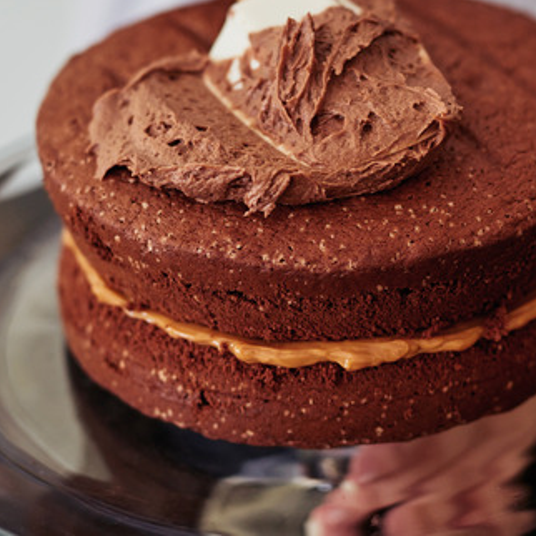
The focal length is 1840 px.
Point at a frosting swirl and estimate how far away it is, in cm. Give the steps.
Location: (282, 112)
Edges: (92, 145), (448, 85)
Size in the image = √((448 - 92)² + (145 - 85)²) = 361 px
True size ≈ 12.1 cm
Distance from the camera = focal length × true size / size in the image = 1840 × 12.1 / 361 = 61.7 cm
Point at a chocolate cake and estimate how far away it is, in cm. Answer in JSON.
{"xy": [347, 262], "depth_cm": 58.6}
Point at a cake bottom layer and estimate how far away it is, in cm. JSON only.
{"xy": [323, 385], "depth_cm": 62.0}
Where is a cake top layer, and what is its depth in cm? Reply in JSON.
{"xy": [421, 217], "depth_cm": 59.8}
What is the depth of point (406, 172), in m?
0.601
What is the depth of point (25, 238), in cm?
74.2
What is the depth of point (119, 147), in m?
0.615
